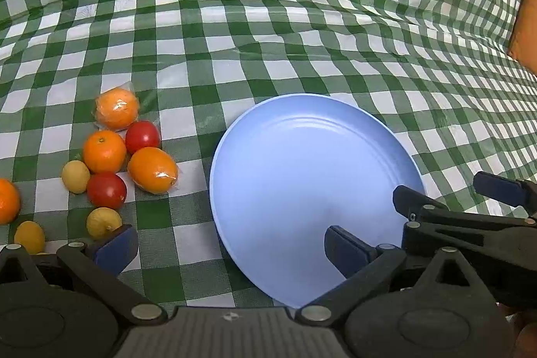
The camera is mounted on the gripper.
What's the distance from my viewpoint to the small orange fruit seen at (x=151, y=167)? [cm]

21.4

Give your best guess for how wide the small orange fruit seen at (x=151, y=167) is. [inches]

1.6

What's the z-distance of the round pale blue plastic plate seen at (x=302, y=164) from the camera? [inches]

10.0

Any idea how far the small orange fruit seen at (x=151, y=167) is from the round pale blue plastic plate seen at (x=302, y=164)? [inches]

5.1

